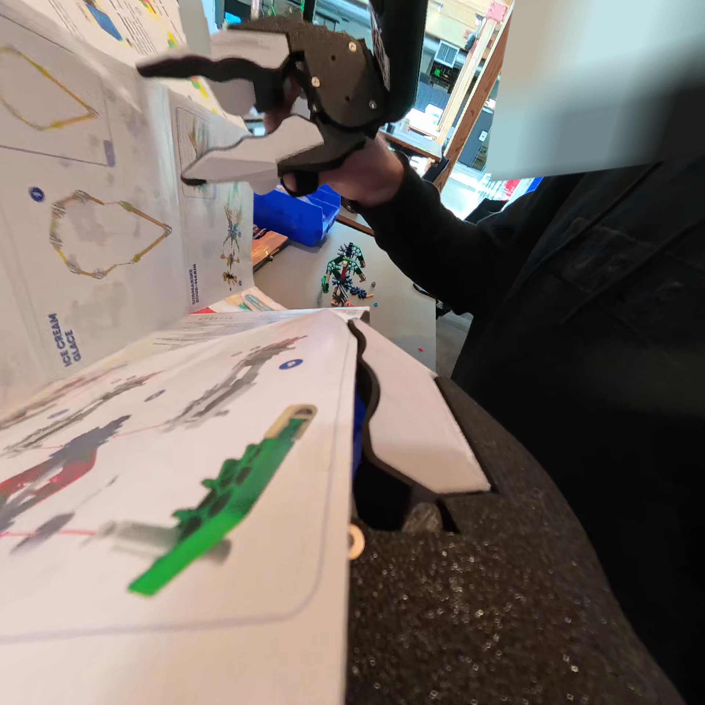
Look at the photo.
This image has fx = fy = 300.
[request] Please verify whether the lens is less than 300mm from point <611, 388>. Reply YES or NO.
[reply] YES
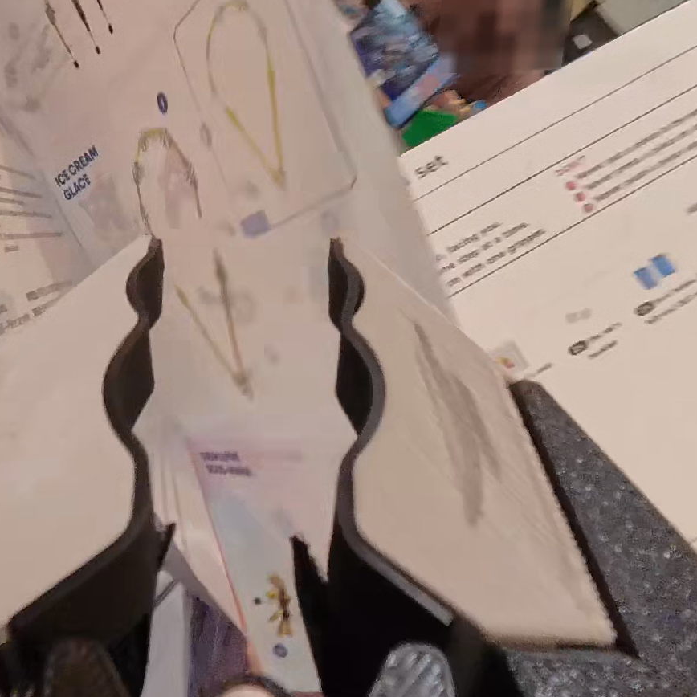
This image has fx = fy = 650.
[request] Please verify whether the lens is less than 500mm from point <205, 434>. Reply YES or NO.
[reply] YES
